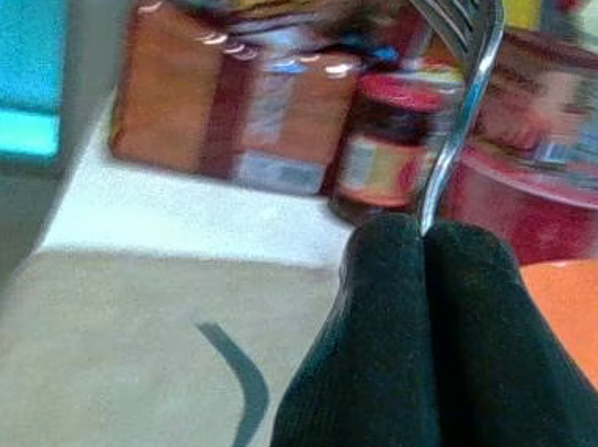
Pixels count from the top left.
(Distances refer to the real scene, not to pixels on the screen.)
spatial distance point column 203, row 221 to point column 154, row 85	102 millimeters
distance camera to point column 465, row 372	64 millimeters
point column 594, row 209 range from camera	378 millimeters
